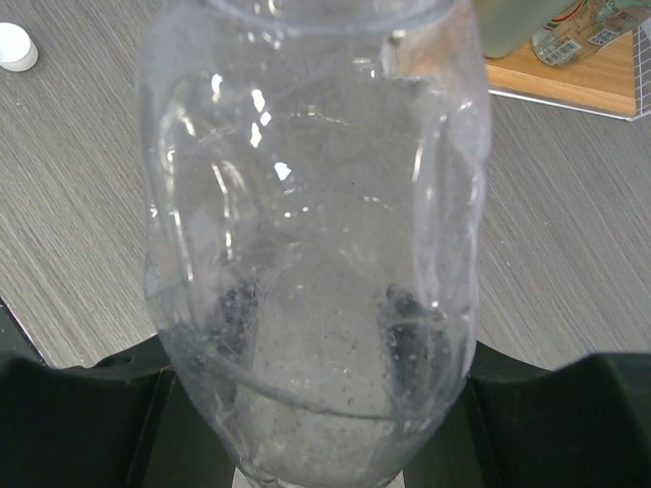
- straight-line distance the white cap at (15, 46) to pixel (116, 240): 15.7 centimetres.
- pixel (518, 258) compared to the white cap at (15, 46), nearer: The white cap at (15, 46).
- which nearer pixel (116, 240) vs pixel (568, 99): Pixel (116, 240).
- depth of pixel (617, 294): 41.9 centimetres.
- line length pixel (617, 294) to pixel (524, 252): 12.3 centimetres.
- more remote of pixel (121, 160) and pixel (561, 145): Pixel (561, 145).
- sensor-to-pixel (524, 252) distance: 39.6 centimetres.
